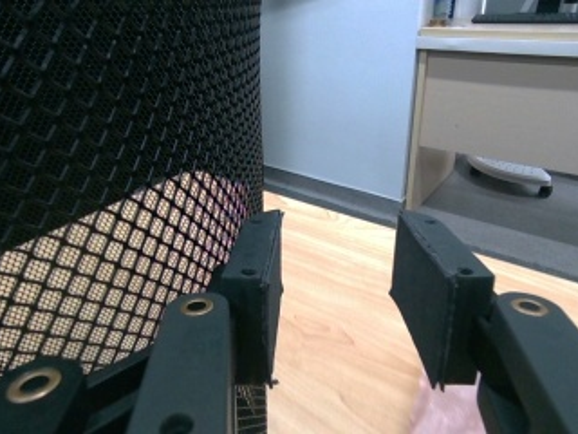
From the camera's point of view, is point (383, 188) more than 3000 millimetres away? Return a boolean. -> false
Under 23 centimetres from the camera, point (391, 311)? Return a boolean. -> false
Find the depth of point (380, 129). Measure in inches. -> Depth: 61.1 inches.
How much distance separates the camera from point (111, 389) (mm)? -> Maybe 63 millimetres.
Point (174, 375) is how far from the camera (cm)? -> Roughly 5.3 centimetres from the viewpoint.
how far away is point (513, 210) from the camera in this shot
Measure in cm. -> Close to 164.2 centimetres.
